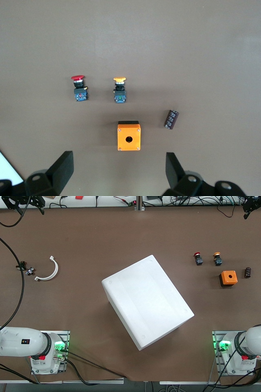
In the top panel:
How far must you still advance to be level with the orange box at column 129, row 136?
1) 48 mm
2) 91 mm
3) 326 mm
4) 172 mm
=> 3) 326 mm
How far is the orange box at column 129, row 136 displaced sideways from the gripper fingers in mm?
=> 7 mm to the right
